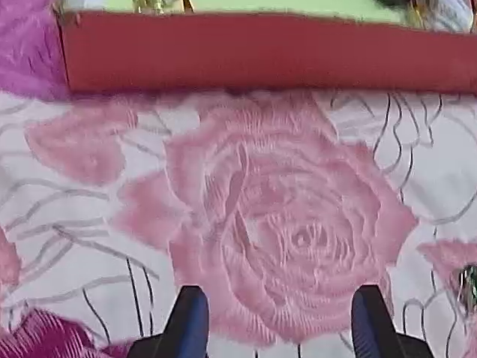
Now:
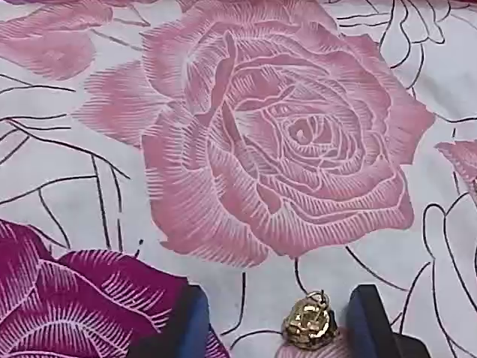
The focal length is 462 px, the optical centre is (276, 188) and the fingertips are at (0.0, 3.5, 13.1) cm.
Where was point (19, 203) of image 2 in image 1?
[66, 301]
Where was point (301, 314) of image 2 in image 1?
out of view
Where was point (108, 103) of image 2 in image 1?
[138, 210]
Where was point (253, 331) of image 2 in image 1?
out of view
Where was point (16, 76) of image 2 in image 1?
[57, 183]
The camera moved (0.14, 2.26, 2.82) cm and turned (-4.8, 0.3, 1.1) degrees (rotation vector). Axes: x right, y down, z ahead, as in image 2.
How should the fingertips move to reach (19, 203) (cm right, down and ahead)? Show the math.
Same point in image 1: (66, 301)
Lens distortion: too large to triangulate
Depth by eye ≈ 11.3 cm
Right of the camera ≈ -7.1 cm
Down from the camera ≈ 0.4 cm
Offset = (right, down, depth) - fingertips = (-7.1, 0.4, 11.3) - (0.0, 3.5, 13.1) = (-7.1, -3.1, -1.8) cm
Between the fingers? no
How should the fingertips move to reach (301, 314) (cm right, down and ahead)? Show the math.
Same point in image 1: out of view, so can't triangulate
Depth by eye ≈ 11.5 cm
Right of the camera = (x - centre x) · depth / focal length = (301 - 276) · 11.5 / 462 = 0.6 cm
Down from the camera = (y - centre y) · depth / focal length = (314 - 188) · 11.5 / 462 = 3.1 cm
Offset = (right, down, depth) - fingertips = (0.6, 3.1, 11.5) - (0.0, 3.5, 13.1) = (0.6, -0.4, -1.6) cm
Between the fingers? yes
